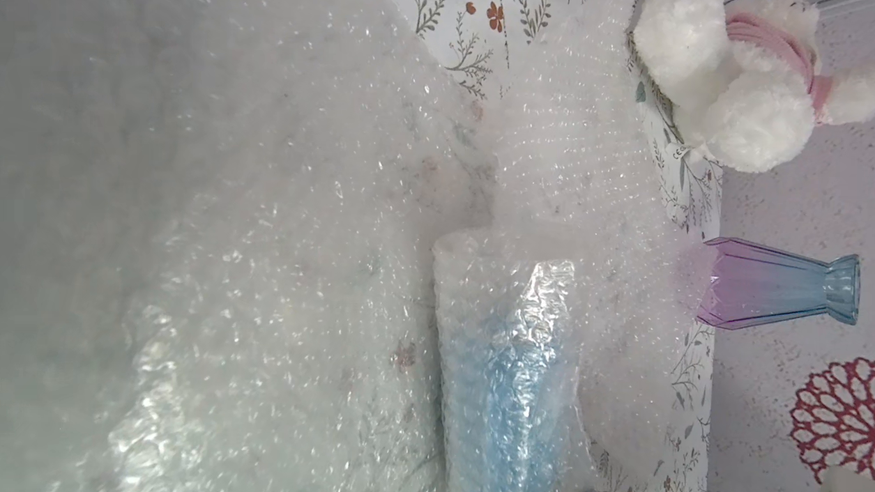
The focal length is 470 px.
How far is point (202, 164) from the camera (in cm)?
16.6
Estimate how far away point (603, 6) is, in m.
0.37
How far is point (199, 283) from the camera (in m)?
0.17
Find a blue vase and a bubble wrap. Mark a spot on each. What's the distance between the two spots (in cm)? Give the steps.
Blue vase: pixel (769, 285), depth ≈ 45.2 cm
Bubble wrap: pixel (508, 279), depth ≈ 21.4 cm
Difference across the image ≈ 28.3 cm
Depth difference = 45.2 − 21.4 = 23.8 cm
Distance = √(difference across the image² + depth difference²) = √(28.3² + 23.8²) = 37.0 cm
